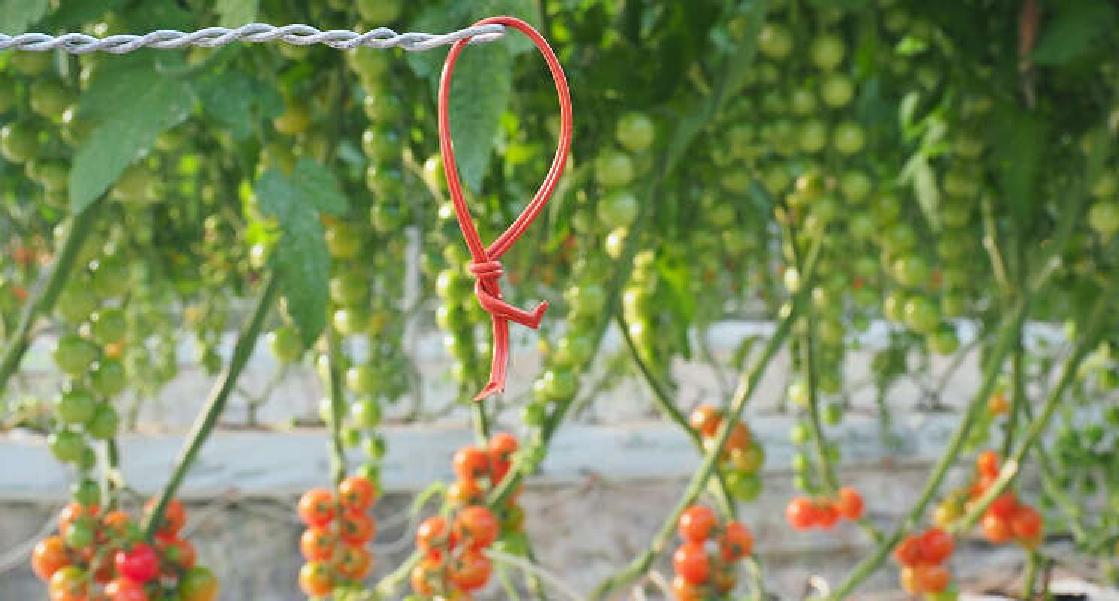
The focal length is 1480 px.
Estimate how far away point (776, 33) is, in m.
1.18
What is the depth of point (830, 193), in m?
1.24
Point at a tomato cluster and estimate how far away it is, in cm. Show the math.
Pixel: (734, 451)
Opposite edges: (701, 404), (760, 492)
Apparent size = √((760 - 701)² + (492 - 404)²) = 106 px
Actual size ≈ 9.6 cm
Distance = focal length · actual size / apparent size = 1480 · 9.6 / 106 = 134.0 cm
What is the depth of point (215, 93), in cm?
93.6
